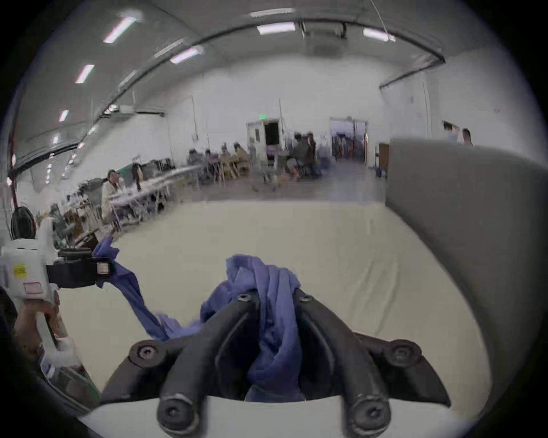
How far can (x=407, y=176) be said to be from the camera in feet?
2.454

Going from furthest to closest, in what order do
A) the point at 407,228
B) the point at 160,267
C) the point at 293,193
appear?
the point at 293,193, the point at 407,228, the point at 160,267

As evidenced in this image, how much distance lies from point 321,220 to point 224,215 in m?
0.665

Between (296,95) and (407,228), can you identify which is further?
(296,95)

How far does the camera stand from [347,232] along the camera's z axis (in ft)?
2.581

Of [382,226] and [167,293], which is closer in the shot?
[167,293]

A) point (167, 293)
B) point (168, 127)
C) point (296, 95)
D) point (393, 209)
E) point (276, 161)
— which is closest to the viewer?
point (167, 293)

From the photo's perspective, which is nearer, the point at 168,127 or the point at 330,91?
the point at 330,91

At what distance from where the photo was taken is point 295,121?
589.8cm

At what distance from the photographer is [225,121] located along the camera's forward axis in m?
6.192

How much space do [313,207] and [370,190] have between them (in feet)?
10.301

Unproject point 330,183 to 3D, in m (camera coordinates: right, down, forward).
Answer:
(1.481, -0.951, 4.052)

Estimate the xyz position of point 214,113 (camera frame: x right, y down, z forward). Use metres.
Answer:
(-2.686, -4.822, 6.030)

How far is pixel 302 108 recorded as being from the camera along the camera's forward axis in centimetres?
558.7

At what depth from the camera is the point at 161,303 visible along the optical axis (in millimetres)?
430

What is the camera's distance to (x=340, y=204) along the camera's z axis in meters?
1.142

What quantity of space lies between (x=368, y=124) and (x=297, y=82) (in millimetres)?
3434

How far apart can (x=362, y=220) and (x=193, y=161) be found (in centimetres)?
474.5

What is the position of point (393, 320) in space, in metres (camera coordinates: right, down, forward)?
(0.344, 0.292, 0.323)

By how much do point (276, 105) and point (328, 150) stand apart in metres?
2.884

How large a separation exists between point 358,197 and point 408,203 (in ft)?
7.890

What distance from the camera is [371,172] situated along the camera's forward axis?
5393 mm

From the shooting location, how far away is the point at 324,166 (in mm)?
5588
